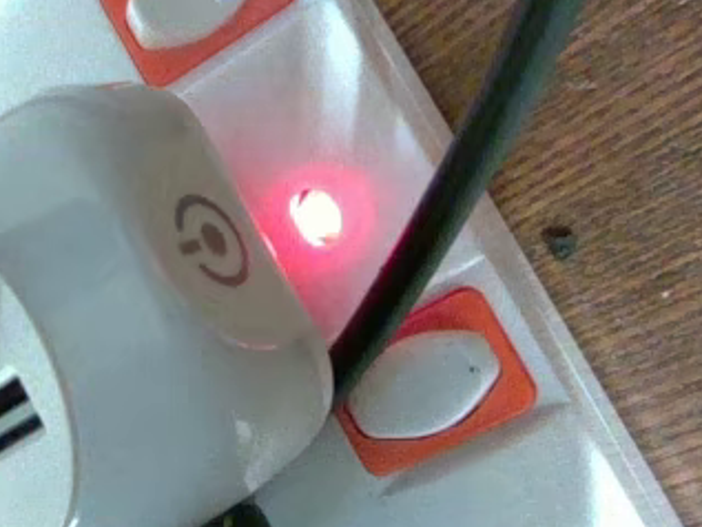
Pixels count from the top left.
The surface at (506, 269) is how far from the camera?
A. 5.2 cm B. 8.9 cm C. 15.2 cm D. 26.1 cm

B

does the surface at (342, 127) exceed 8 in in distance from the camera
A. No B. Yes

A

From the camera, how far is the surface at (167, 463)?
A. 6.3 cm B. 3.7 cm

A

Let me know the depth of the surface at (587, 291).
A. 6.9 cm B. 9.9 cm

B

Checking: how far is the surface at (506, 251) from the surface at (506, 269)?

0.4 cm

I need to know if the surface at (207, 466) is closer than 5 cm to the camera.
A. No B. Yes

A

